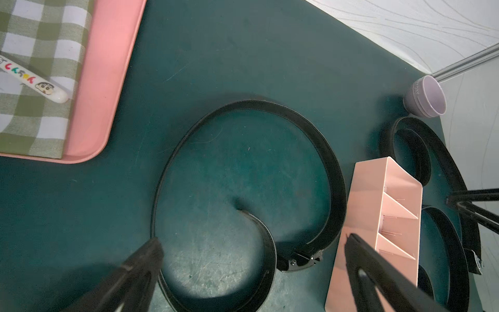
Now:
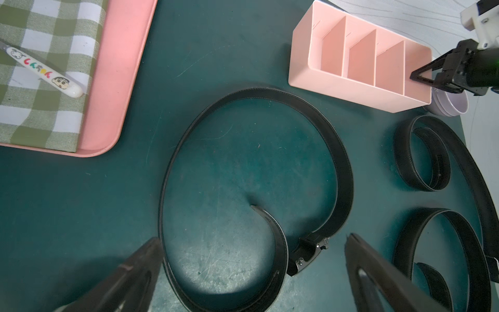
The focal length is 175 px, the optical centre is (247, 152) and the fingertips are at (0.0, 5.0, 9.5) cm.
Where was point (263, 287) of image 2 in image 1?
[254, 287]
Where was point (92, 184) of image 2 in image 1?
[78, 190]
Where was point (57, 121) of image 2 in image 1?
[41, 127]
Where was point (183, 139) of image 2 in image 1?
[179, 147]
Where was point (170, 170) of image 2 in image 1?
[164, 176]
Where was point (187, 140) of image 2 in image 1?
[182, 147]
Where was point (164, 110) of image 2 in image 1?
[153, 115]
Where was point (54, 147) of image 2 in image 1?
[38, 154]
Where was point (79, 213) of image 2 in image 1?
[66, 220]
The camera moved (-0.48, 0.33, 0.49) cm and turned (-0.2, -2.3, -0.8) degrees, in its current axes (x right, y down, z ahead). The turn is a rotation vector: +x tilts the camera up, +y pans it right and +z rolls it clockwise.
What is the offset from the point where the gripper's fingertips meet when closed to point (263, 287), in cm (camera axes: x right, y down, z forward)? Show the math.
Match in image 1: (254, 287)
Lens distortion: small
With the camera's turn undone = (254, 287) rotated by (0.2, 2.3, 0.8) degrees = (259, 286)
Disparity in x = 259 − 263 = -4 px, too small to triangulate
Depth ≈ 25.8 cm
Right of the camera ≈ 2.3 cm
Down from the camera ≈ 18.7 cm
From the fingertips = (right, down, depth) − fingertips = (2.3, 18.7, 25.8) − (0.0, 5.0, 9.5) = (2.3, 13.7, 16.3) cm
Between the fingers? no
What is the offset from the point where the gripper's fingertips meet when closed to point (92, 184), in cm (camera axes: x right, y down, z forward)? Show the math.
Match in image 1: (78, 190)
Lens distortion: small
With the camera's turn undone = (78, 190) rotated by (0.2, 2.3, 0.8) degrees = (91, 186)
Disparity in y = 186 − 184 = 2 px, too small to triangulate
Depth ≈ 21.0 cm
Right of the camera ≈ -18.8 cm
Down from the camera ≈ 3.6 cm
From the fingertips = (right, down, depth) − fingertips = (-18.8, 3.6, 21.0) − (0.0, 5.0, 9.5) = (-18.8, -1.4, 11.5) cm
Between the fingers? no
